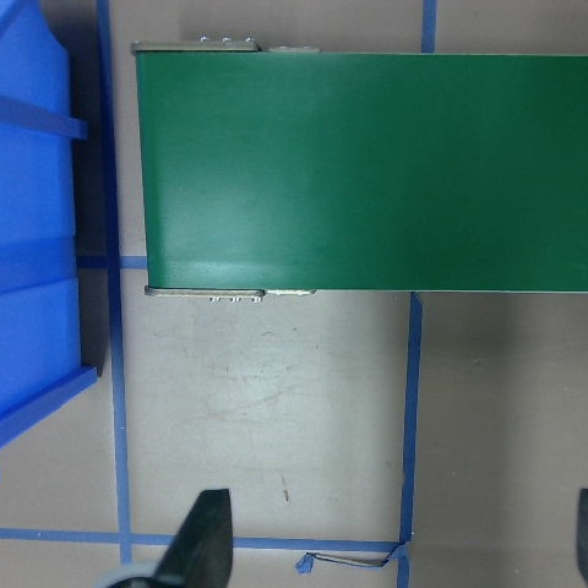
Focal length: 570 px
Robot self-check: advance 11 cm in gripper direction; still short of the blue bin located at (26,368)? Yes
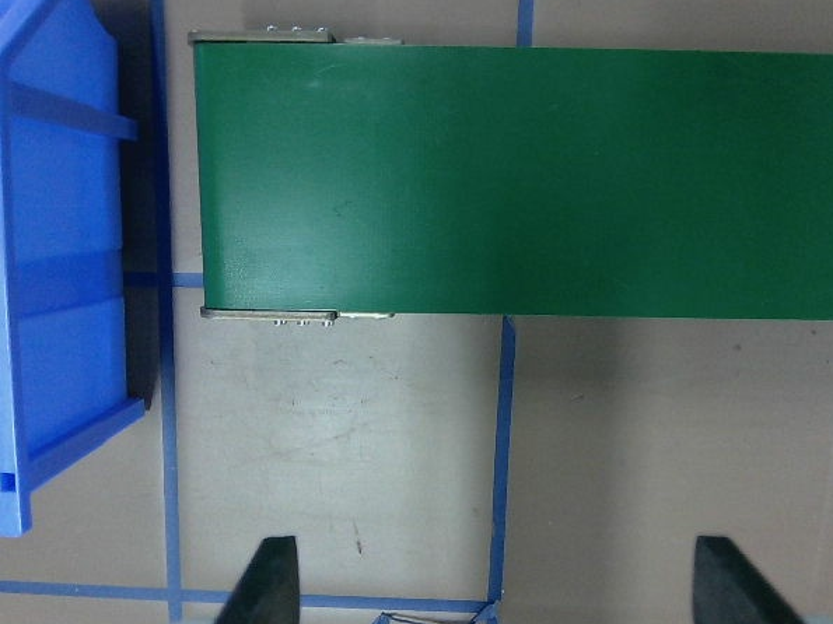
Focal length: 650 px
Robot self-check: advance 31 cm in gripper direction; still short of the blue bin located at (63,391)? No
